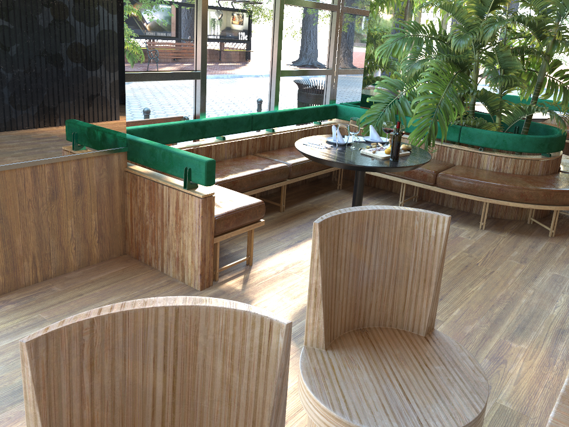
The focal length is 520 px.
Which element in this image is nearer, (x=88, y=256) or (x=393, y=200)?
(x=88, y=256)

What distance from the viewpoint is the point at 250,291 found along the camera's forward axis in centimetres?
339

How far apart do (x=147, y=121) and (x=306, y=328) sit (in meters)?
3.02

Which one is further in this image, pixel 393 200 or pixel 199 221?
pixel 393 200

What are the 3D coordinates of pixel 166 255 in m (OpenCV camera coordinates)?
(-0.77, 0.27, 3.51)

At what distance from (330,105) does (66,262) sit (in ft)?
10.8

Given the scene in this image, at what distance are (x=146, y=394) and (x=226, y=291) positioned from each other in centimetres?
232

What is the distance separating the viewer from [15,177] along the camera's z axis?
3085mm

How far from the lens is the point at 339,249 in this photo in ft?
5.20

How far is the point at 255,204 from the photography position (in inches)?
141

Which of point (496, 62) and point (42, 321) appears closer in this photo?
point (42, 321)

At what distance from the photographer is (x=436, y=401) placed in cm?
140

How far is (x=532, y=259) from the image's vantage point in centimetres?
405

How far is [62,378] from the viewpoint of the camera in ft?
3.16

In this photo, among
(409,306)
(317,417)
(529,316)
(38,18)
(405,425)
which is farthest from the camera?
(529,316)

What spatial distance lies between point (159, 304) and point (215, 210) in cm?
238

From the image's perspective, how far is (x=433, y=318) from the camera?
170 centimetres

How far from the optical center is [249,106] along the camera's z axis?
499 centimetres

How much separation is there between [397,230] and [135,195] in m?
2.39

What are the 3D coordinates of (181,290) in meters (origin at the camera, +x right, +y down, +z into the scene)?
(-0.64, 0.48, 3.36)

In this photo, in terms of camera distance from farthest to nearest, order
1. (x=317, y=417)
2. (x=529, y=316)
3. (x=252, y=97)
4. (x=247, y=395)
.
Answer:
(x=252, y=97), (x=529, y=316), (x=317, y=417), (x=247, y=395)

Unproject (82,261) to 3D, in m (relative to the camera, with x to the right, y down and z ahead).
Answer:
(-1.33, 0.31, 3.58)

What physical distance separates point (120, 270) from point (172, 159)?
86 cm
